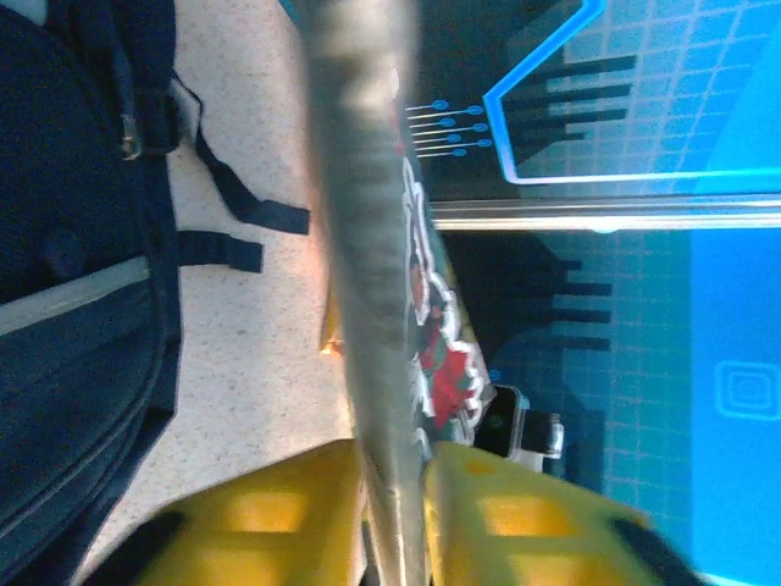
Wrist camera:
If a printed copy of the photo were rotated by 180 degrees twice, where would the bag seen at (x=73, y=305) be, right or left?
left

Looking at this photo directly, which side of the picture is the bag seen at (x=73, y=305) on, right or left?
left

